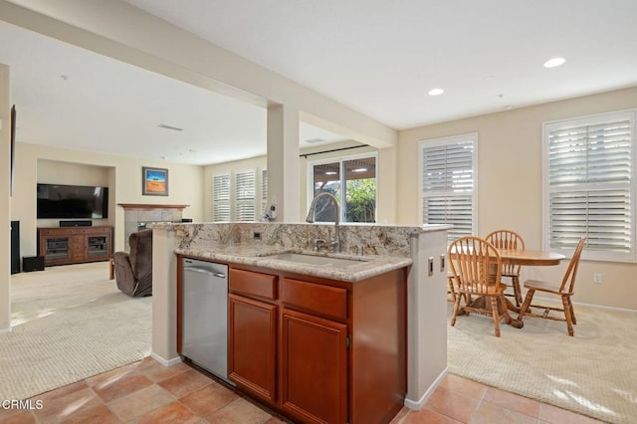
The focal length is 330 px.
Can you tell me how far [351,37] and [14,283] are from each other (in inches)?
259

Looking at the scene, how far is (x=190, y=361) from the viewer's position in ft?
8.60

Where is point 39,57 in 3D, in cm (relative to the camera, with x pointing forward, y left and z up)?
(314, 267, 148)

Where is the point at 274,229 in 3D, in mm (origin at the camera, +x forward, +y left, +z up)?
(2918, 393, -155)

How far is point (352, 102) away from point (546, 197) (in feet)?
9.65

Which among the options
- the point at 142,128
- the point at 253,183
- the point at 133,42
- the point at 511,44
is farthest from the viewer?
the point at 253,183

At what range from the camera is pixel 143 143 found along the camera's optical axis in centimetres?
697

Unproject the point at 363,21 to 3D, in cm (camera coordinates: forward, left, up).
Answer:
(262, -36, 152)

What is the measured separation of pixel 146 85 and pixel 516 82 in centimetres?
430

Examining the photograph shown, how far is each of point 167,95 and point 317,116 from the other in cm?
194

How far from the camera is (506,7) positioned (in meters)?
2.44

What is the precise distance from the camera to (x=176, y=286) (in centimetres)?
262

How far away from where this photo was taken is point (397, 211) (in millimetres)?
5902

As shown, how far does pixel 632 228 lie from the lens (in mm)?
3932

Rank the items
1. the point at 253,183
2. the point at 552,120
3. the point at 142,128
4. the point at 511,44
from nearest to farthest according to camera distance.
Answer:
the point at 511,44 < the point at 552,120 < the point at 142,128 < the point at 253,183

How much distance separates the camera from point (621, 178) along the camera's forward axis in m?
3.98

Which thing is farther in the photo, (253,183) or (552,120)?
(253,183)

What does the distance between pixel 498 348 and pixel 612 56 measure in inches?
119

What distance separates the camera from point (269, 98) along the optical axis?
3.41 meters

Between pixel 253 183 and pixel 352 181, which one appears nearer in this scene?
pixel 352 181

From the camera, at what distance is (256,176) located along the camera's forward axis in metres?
8.67

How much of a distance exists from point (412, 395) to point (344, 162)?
530cm

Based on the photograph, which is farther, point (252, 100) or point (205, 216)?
point (205, 216)
